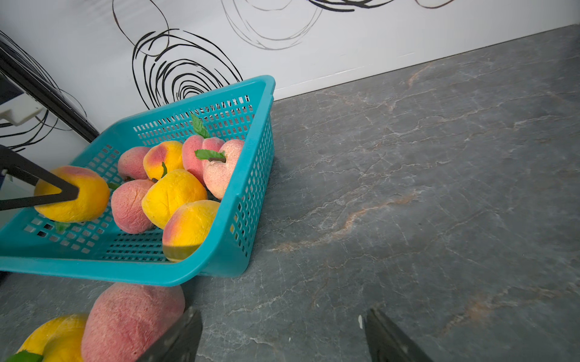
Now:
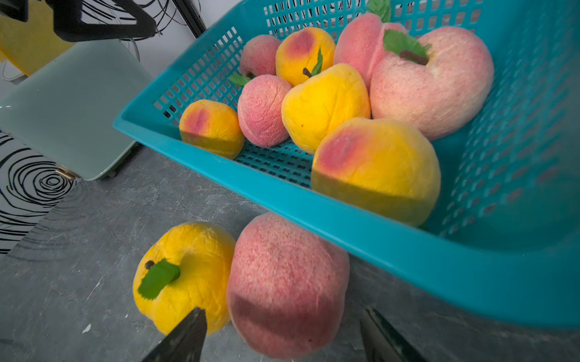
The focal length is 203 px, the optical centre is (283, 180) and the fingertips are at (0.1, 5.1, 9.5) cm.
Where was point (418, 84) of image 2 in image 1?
[220, 174]
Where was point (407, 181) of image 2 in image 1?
[200, 234]
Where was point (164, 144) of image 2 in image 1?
[34, 264]
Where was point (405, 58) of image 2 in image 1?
[214, 160]
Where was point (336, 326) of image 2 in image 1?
[157, 338]
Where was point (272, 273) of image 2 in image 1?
[107, 318]
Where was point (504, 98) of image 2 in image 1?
[257, 172]
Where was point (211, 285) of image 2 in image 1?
[73, 350]
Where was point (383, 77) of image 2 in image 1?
[205, 173]
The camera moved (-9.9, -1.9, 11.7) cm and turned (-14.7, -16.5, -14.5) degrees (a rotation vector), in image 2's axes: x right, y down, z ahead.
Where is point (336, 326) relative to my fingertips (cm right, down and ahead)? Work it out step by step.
Match in image 1: (157, 338)
Lens distortion: small
Without the rotation = (157, 338) rotated by (14.7, 16.5, 14.5) degrees = (216, 234)
Parallax in x = 216 - 336 = -120 px
Pixels from centre = 216 - 283 = -67 px
Depth = (focal length * move right - pixels from centre * move ahead) / parallax = (203 * (-9.9) - (-67) * 11.7) / (-120) = (-2009.7 - (-783.9)) / (-120) = -1225.8 / (-120) = 10.2 cm
Right of the camera: about 2.6 cm
Down from the camera: about 6.9 cm
Offset = (right, down, depth) - fingertips = (2.6, 6.9, 10.2) - (0.1, 5.1, 9.5) = (2.5, 1.8, 0.7) cm
If I closed now, would that point be between the fingertips? no
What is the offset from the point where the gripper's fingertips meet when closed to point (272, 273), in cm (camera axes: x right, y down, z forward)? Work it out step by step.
Match in image 1: (107, 318)
Lens distortion: small
Without the rotation = (107, 318) rotated by (14.7, 16.5, 14.5) degrees = (186, 208)
Parallax in x = 186 - 272 = -86 px
Pixels from centre = 186 - 283 = -97 px
Depth = (focal length * move right - pixels from centre * move ahead) / parallax = (203 * (-9.9) - (-97) * 11.7) / (-86) = (-2009.7 - (-1134.9)) / (-86) = -874.8 / (-86) = 10.2 cm
Right of the camera: about -0.5 cm
Down from the camera: about 4.4 cm
Offset = (right, down, depth) - fingertips = (-0.5, 4.4, 10.2) - (0.1, 5.1, 9.5) = (-0.6, -0.7, 0.7) cm
If I closed now, would that point be between the fingertips? maybe
